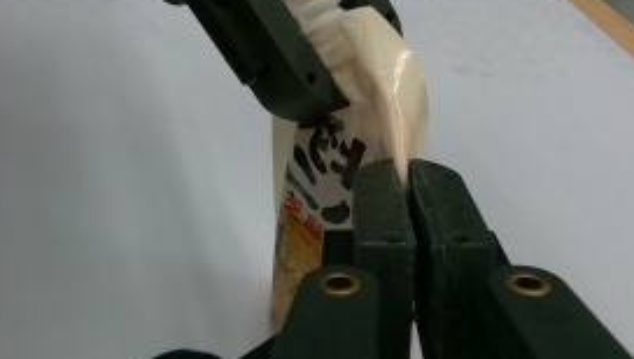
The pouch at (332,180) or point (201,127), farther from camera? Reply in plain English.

point (201,127)

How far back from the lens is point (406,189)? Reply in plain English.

Roughly 0.101 metres.

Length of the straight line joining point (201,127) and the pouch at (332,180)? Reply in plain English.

~0.190 metres

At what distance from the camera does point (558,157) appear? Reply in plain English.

It's 0.325 metres away.

